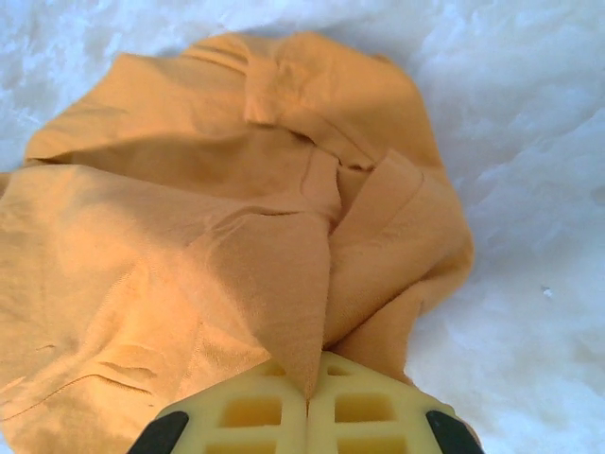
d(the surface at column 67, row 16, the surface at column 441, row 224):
17.8 in
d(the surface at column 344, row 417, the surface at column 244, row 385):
0.8 in
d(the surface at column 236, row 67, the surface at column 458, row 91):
5.7 in
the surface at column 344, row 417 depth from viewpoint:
2.8 in
